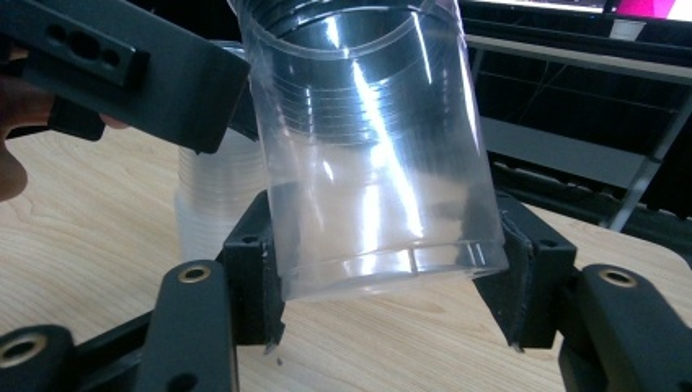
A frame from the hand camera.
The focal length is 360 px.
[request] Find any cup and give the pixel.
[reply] x=376, y=164
